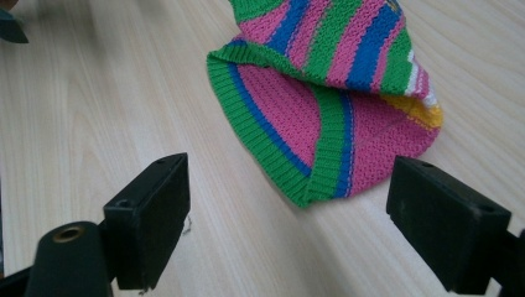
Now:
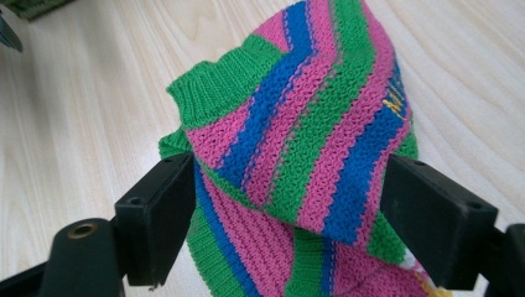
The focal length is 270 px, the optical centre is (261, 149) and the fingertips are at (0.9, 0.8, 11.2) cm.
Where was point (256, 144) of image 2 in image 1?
[296, 24]
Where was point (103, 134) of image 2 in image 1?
[155, 59]
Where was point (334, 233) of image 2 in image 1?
[356, 79]
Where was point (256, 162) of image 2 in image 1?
[296, 37]
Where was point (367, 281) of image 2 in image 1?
[380, 133]
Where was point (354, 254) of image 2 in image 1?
[369, 117]
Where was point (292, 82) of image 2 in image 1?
out of view
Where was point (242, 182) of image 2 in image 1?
[286, 50]
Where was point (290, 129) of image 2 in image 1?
[318, 19]
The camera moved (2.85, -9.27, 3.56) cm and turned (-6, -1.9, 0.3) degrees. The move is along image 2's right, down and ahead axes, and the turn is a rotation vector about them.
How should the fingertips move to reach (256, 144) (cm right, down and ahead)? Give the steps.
Match in image 1: (296, 24)
Lens distortion: small
Without the rotation = (296, 24) rotated by (6, 1.9, -0.3) degrees = (307, -13)
Parallax in y = -13 − 144 = -157 px
Pixels from centre = -13 − 149 = -162 px
Depth = (focal length × move down − pixels from centre × move ahead) ÷ parallax = (270 × (-9.27) − (-162) × 3.56) ÷ (-157) = (-2502.9 − (-576.72)) ÷ (-157) = -1926.18 ÷ (-157) = 12.3 cm
Right of the camera = (x − centre x) × depth ÷ focal length = (256 − 261) × 12.3 ÷ 270 = -0.2 cm
Down from the camera = (y − centre y) × depth ÷ focal length = (144 − 149) × 12.3 ÷ 270 = -0.2 cm
Offset = (right, down, depth) − fingertips = (-0.2, -0.2, 12.3) − (0.9, 0.8, 11.2) = (-1.1, -1.0, 1.1) cm
Between the fingers? maybe
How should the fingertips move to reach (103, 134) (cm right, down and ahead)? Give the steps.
Match in image 1: (155, 59)
Lens distortion: small
Without the rotation = (155, 59) rotated by (6, 1.9, -0.3) degrees = (161, 28)
Parallax in y = 28 − 134 = -106 px
Pixels from centre = 28 − 149 = -121 px
Depth = (focal length × move down − pixels from centre × move ahead) ÷ parallax = (270 × (-9.27) − (-121) × 3.56) ÷ (-106) = (-2502.9 − (-430.76)) ÷ (-106) = -2072.14 ÷ (-106) = 19.5 cm
Right of the camera = (x − centre x) × depth ÷ focal length = (103 − 261) × 19.5 ÷ 270 = -11.4 cm
Down from the camera = (y − centre y) × depth ÷ focal length = (134 − 149) × 19.5 ÷ 270 = -1.1 cm
Offset = (right, down, depth) − fingertips = (-11.4, -1.1, 19.5) − (0.9, 0.8, 11.2) = (-12.3, -1.9, 8.3) cm
Between the fingers? no
